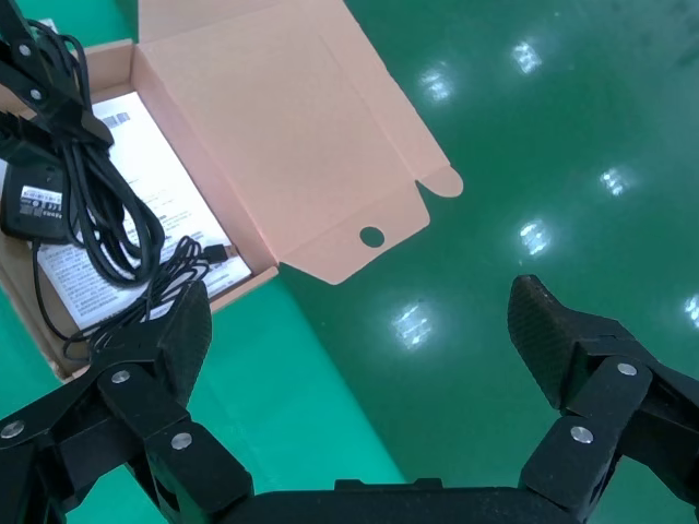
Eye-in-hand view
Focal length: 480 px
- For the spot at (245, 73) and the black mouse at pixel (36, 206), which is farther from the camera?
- The spot at (245, 73).
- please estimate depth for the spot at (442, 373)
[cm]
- 50.4 centimetres.
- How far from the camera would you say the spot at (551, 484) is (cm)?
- 7.2 centimetres.
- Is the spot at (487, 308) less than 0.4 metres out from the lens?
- No.
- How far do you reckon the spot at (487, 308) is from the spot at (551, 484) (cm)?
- 49.2 centimetres.
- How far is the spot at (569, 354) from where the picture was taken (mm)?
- 116 millimetres.
